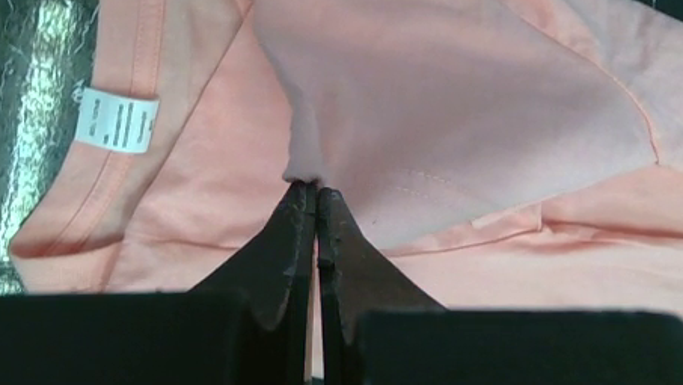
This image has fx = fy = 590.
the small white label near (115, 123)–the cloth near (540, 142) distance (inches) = 8
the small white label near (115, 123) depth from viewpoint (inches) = 10
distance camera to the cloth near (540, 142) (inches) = 11
